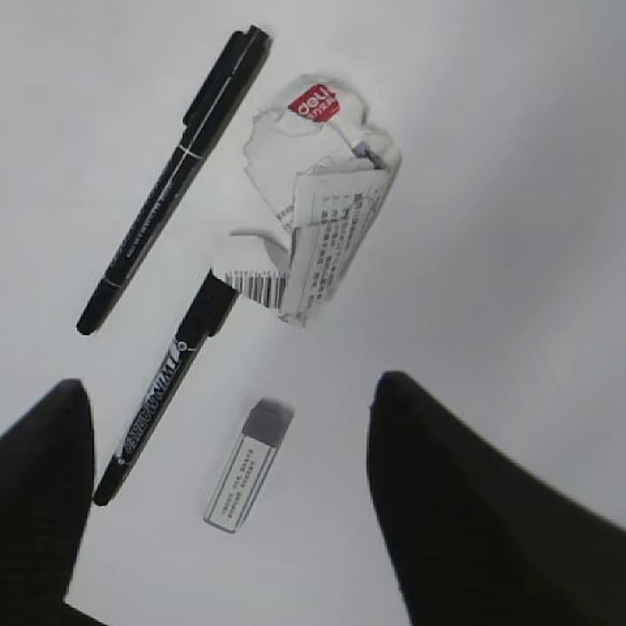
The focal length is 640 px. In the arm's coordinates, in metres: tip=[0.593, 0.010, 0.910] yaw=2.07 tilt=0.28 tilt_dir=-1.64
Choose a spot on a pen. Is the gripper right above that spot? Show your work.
Pen: pixel (240, 61)
Spot straight below the gripper: (296, 284)
Error right in the picture ≈ -0.025 m
Error up in the picture ≈ 0.073 m
Picture right, in the arm's axes = (cos(yaw), sin(yaw)) = (cos(2.07), sin(2.07)) = (-0.479, 0.878)
Picture up, in the arm's axes = (-sin(yaw), cos(yaw)) = (-0.878, -0.479)
Move = error right × picture right + error up × picture up = -0.025 × (-0.479, 0.878) + 0.073 × (-0.878, -0.479) = (-0.052, -0.057) m
New position = tip + move = (0.593, 0.010) + (-0.052, -0.057) = (0.541, -0.047) m
Length of the move = √((-0.052)² + (-0.057)²) = 0.077 m
Lined up (within 0.02 m)? 0.077 ≥ 0.02, so no
